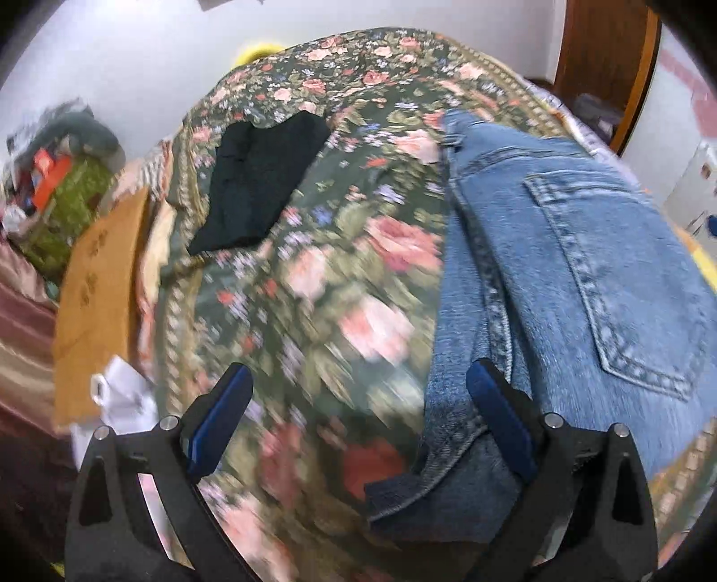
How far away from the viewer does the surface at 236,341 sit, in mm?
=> Looking through the camera, the surface at 236,341 is about 239 millimetres away.
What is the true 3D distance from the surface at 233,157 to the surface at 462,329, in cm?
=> The direct distance between the surface at 233,157 and the surface at 462,329 works out to 42.3 centimetres.
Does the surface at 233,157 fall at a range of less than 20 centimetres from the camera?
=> no
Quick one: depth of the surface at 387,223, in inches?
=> The depth of the surface at 387,223 is 7.5 inches.
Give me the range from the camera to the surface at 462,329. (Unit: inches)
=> Relative to the camera, the surface at 462,329 sits at a depth of 4.7 inches.
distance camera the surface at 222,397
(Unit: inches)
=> In camera coordinates, the surface at 222,397 has a depth of 3.0 inches.
